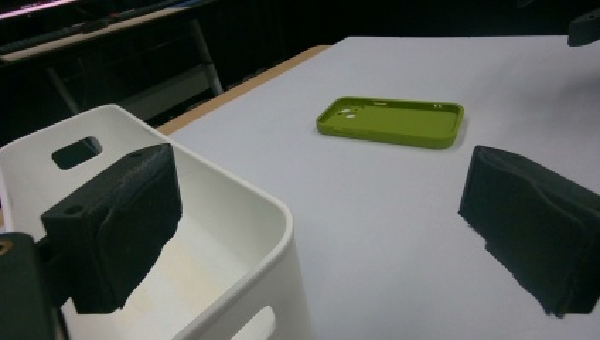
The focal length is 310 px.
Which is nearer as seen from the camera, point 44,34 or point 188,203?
point 188,203

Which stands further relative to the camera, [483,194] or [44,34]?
[44,34]

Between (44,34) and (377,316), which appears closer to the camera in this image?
(377,316)

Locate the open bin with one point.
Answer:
(234, 213)

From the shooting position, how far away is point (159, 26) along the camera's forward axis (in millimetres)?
1101

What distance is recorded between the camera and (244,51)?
2476mm

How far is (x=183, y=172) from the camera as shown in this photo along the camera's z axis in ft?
0.693

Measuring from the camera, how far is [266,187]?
11.77 inches

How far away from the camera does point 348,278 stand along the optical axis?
20.2cm

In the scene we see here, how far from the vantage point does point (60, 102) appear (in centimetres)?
142.3

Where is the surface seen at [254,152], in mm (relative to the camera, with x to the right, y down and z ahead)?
(-52, -20, 357)

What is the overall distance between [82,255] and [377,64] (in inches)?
20.90

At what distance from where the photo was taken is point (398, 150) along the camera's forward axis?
30.7 centimetres

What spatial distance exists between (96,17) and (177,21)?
0.590 meters

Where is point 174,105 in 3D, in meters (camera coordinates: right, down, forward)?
(-0.736, -0.381, 1.819)

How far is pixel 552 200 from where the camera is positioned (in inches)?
2.46

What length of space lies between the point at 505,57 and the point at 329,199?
1.237ft

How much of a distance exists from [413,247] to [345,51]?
19.49 inches

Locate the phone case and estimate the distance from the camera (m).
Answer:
(392, 122), 0.347 m
